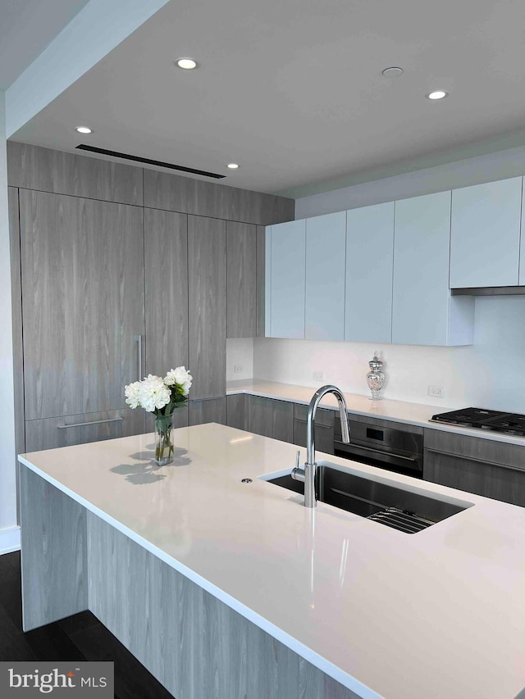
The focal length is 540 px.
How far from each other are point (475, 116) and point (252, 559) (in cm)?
260

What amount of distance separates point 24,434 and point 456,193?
3082 millimetres

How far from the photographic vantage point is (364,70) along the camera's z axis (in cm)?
230

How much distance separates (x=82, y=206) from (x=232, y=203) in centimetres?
132

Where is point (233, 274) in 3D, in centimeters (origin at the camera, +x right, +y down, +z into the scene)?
(-25, -64, 452)

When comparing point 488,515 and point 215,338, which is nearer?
point 488,515

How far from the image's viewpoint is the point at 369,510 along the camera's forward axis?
2.05 meters

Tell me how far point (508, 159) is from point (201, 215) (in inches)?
87.4

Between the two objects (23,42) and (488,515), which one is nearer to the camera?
(488,515)

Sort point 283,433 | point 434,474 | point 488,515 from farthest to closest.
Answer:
point 283,433 > point 434,474 > point 488,515

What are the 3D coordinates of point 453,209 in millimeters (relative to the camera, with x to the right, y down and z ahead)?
(1153, -848, 3246)

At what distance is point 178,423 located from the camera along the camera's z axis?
4164mm

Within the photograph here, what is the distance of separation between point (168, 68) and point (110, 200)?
5.35 feet

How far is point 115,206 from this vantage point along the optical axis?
377 cm

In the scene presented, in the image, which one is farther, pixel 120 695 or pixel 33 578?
pixel 33 578

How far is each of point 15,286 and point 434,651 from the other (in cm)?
315

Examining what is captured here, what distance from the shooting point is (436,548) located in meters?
1.48

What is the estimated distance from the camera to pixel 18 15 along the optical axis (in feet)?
8.04

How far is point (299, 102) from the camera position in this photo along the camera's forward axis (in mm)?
2650

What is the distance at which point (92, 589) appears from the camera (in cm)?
264

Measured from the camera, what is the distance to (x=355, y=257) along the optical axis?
387 centimetres

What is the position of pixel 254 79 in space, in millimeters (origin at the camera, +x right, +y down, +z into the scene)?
(-35, -1198, 2383)

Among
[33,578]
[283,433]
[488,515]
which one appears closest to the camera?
[488,515]
